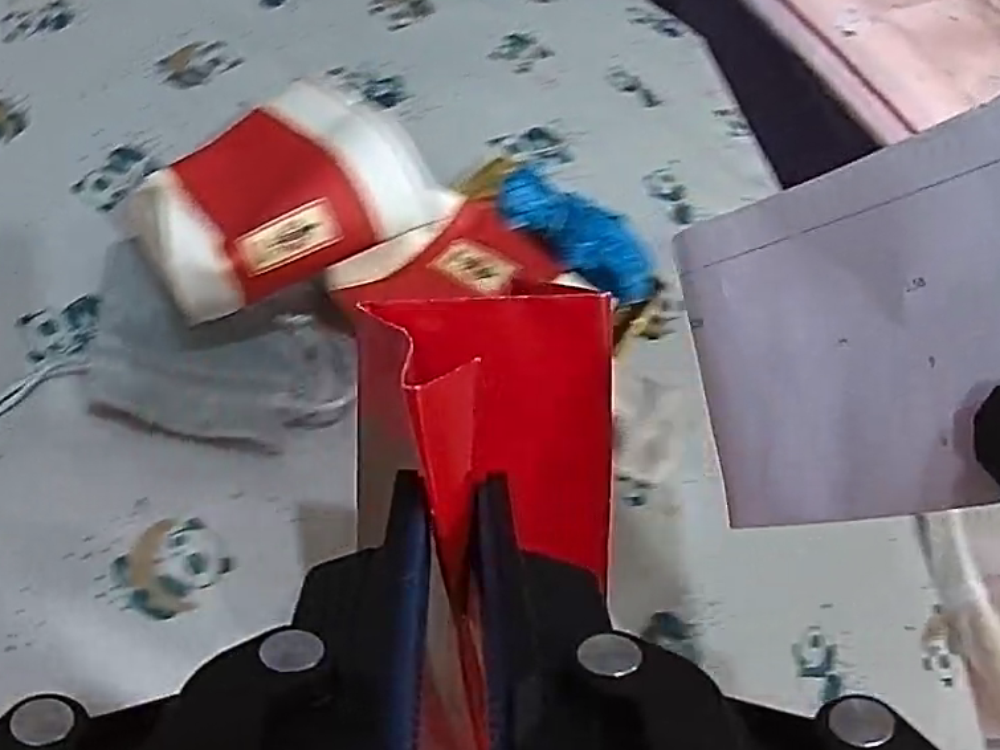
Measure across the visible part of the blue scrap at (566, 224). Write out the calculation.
Physical size ≈ 6.8 cm
Edges: (501, 183), (654, 280)
Size in the image = √((654 − 501)² + (280 − 183)²) = 181 px
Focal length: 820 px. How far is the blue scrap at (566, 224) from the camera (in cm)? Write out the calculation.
Depth = focal length × physical size ÷ size in the image = 820 × 6.8 ÷ 181 = 30.8 cm
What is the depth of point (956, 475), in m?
0.135
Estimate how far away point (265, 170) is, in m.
0.256
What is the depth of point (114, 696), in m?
0.198
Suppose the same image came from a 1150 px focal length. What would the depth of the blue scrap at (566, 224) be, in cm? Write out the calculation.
Depth = focal length × physical size ÷ size in the image = 1150 × 6.8 ÷ 181 = 43.2 cm
